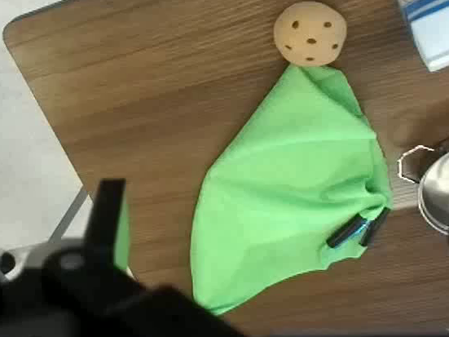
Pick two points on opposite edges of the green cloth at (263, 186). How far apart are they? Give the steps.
Physical size ≈ 19.0 cm
Edge pixels: (195, 215), (376, 139)
Apparent size = √((376 − 195)² + (215 − 139)²) = 196 px
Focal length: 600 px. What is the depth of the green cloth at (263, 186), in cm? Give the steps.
Distance from the camera = focal length × physical size / apparent size = 600 × 19.0 / 196 = 58.2 cm
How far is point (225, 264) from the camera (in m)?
0.624
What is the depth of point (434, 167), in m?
0.511
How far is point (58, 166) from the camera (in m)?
1.577
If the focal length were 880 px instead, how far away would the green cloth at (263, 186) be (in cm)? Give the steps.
Distance from the camera = focal length × physical size / apparent size = 880 × 19.0 / 196 = 85.3 cm
